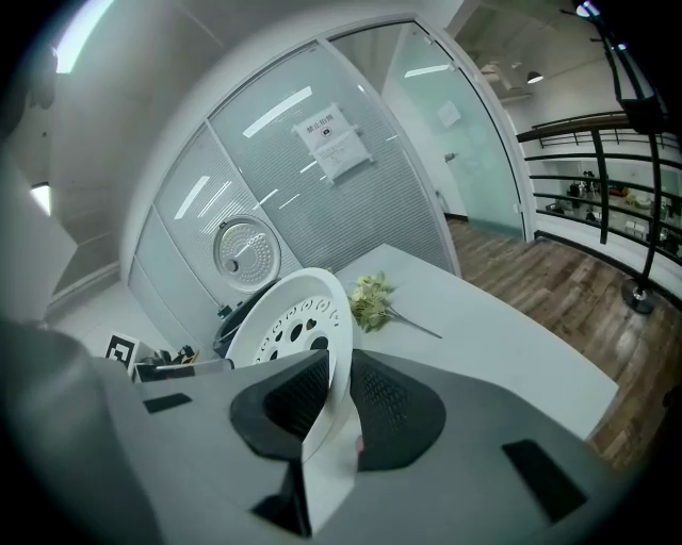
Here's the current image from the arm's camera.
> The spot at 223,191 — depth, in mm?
~1056 mm.
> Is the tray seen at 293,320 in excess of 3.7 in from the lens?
Yes.
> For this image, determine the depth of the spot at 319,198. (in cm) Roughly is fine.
~107 cm.
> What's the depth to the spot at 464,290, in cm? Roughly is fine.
~32 cm.
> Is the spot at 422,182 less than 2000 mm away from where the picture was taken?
Yes.
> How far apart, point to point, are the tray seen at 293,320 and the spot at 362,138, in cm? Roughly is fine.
~120 cm.
